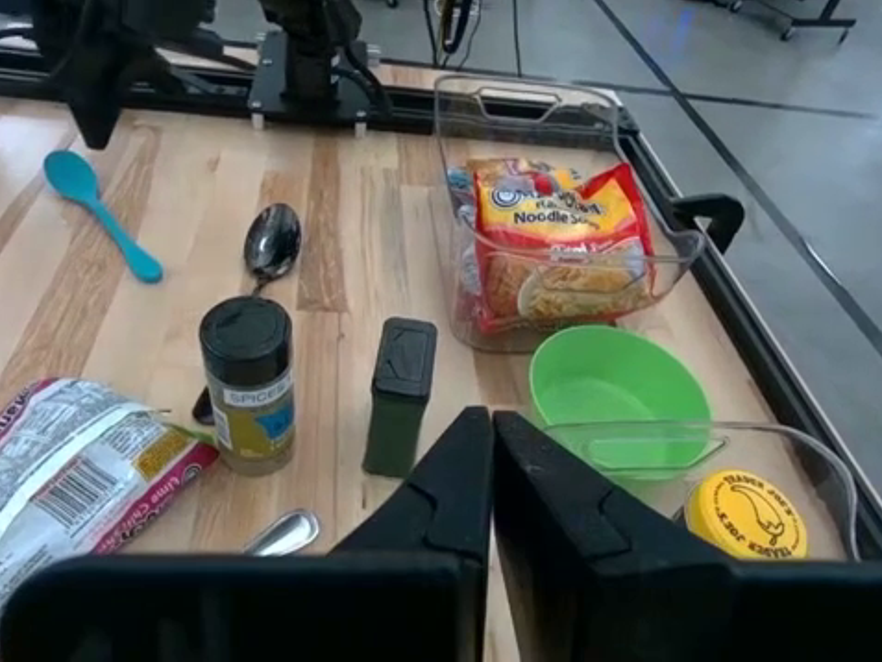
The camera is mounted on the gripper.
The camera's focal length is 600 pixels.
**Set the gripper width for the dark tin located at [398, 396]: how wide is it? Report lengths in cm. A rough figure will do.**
Approx. 3 centimetres.

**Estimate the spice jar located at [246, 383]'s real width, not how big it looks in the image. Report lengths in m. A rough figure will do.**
Approx. 0.04 metres.

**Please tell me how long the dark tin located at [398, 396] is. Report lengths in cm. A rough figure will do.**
Approx. 10 centimetres.

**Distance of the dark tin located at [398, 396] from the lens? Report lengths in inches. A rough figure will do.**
Approx. 12 inches.

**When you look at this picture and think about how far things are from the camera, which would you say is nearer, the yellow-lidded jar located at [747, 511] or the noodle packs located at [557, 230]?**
The yellow-lidded jar.

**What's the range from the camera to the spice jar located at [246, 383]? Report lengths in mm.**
Approx. 295 millimetres.

